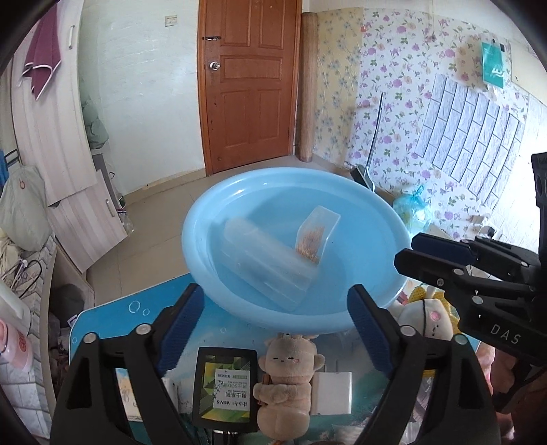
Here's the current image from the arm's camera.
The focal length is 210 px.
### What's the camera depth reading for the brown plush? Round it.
0.14 metres

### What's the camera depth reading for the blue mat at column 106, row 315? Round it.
0.21 metres

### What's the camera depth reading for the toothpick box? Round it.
0.21 metres

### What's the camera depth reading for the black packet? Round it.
0.15 metres

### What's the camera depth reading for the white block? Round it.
0.14 metres

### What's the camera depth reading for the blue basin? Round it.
0.24 metres

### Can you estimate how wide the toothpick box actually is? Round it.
0.03 metres

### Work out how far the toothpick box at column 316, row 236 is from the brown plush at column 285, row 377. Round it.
0.14 metres

